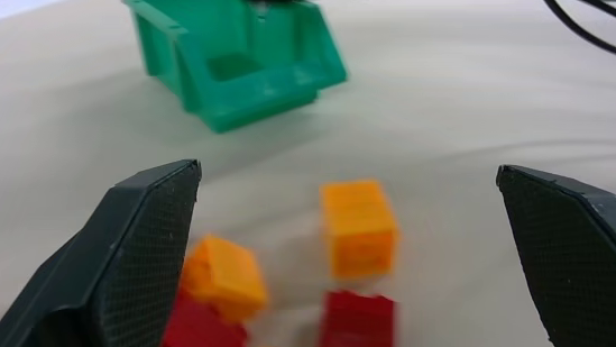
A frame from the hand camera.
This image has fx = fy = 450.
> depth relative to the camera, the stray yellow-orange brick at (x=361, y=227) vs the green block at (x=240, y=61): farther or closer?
closer
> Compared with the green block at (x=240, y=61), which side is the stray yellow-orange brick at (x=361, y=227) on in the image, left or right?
right
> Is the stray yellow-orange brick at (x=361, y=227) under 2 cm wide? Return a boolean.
false
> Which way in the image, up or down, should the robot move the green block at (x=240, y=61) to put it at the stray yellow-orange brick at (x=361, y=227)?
down
